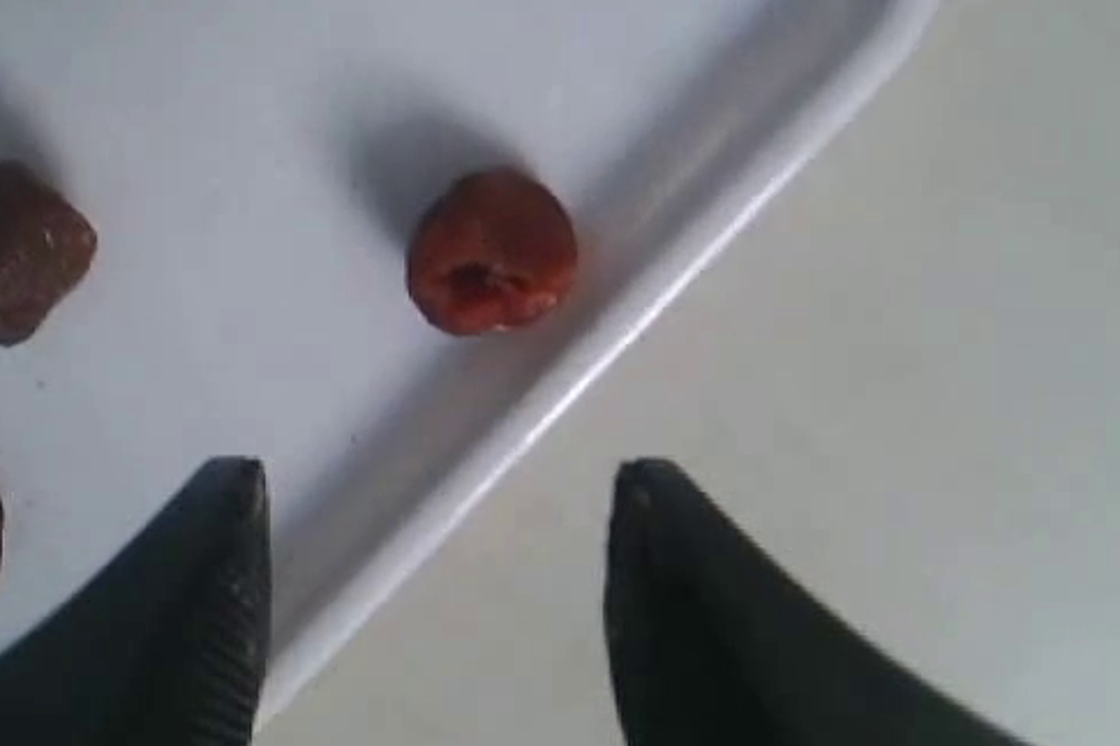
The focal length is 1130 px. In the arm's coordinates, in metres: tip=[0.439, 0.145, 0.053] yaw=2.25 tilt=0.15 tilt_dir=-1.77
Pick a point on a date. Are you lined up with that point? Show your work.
Date: pixel (495, 250)
Spot straight below the gripper: (480, 334)
Gap right in the image ≈ 0.002 m
Gap up in the image ≈ 0.019 m
Image right, in the arm's axes = (cos(yaw), sin(yaw)) = (cos(2.25), sin(2.25)) = (-0.628, 0.778)
Image up, in the arm's axes = (-sin(yaw), cos(yaw)) = (-0.778, -0.628)
Move = gap right × image right + gap up × image up = 0.002 × (-0.628, 0.778) + 0.019 × (-0.778, -0.628) = (-0.016, -0.010) m
Goal = tip + move = (0.439, 0.145) + (-0.016, -0.010) = (0.423, 0.135) m
Distance to move = √((-0.016)² + (-0.010)²) = 0.019 m
Lined up (within 0.02 m)? 0.019 < 0.02, so yes
